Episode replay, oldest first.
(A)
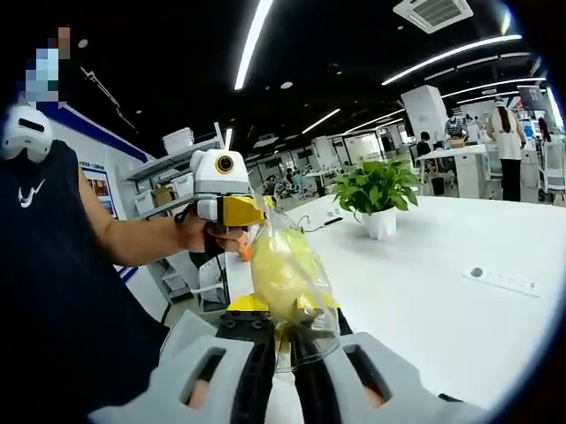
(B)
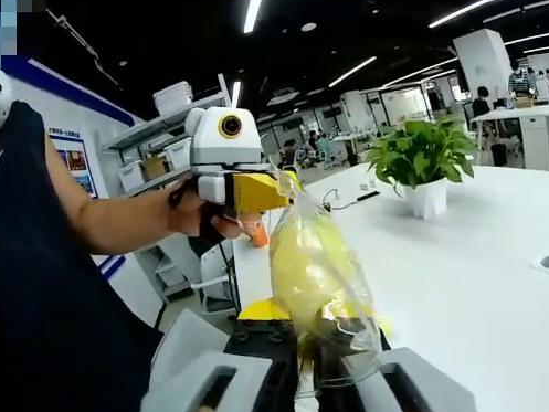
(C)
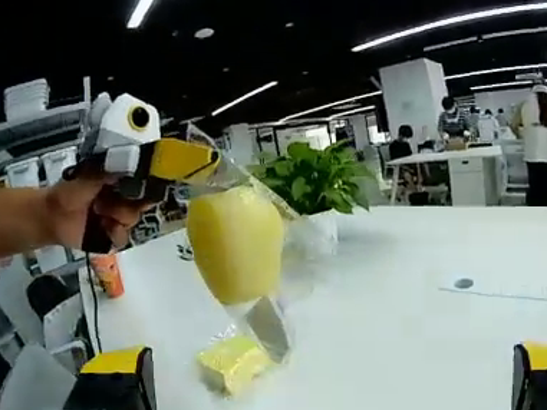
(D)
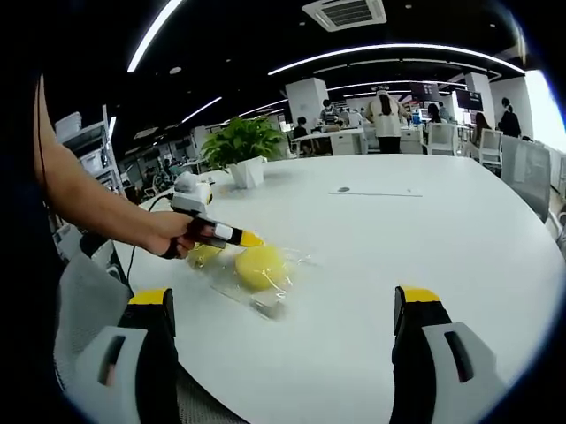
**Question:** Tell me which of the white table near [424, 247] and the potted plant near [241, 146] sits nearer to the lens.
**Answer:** The white table

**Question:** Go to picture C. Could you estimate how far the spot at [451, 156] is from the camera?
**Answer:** 9.0 ft

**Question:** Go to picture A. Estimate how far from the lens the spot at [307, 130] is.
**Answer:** 18.7 ft

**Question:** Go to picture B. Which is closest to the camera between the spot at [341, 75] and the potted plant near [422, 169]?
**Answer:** The potted plant near [422, 169]

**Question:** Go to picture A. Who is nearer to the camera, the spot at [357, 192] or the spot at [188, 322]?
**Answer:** The spot at [188, 322]

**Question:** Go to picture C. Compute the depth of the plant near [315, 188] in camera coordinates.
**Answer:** 2.6 ft

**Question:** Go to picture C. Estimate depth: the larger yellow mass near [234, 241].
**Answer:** 0.6 ft

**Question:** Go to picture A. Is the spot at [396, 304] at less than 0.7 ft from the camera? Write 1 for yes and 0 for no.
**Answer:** 0

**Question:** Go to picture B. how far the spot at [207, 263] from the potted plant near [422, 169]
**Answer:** 4.0 ft

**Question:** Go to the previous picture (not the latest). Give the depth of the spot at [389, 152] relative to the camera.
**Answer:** 13.0 ft

